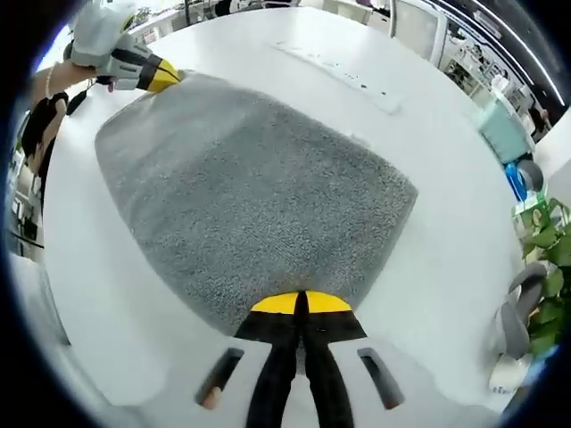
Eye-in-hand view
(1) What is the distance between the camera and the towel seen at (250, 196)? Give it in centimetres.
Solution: 13.1 cm
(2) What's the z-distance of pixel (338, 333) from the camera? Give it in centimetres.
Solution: 6.6 cm
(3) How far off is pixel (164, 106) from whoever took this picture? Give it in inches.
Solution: 6.4 in
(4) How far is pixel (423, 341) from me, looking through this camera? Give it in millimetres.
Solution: 111 mm
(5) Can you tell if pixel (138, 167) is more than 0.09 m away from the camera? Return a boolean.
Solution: True
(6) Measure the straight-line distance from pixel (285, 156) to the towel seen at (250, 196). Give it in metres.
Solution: 0.042 m
